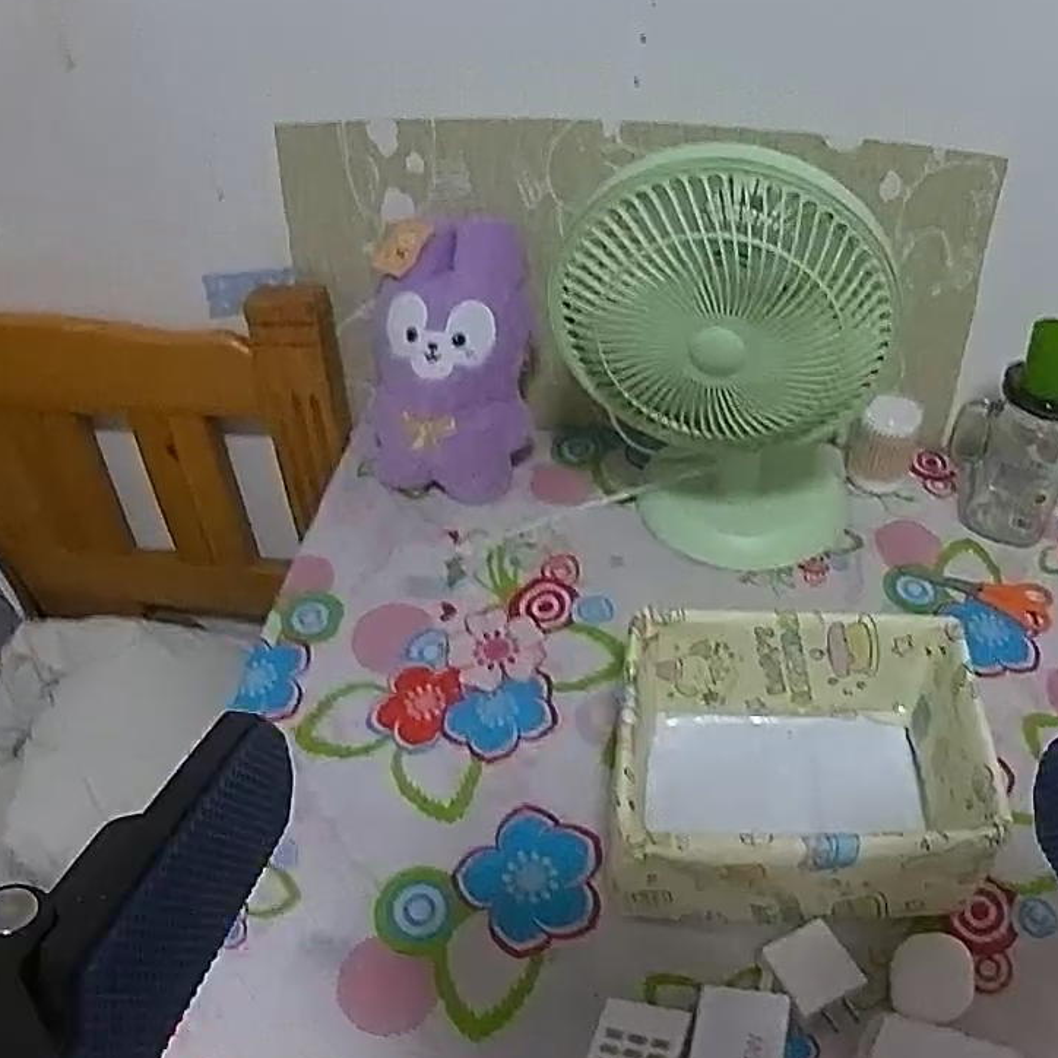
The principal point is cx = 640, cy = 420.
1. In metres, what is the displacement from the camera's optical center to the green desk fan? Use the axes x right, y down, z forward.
(0.037, -0.099, 0.504)
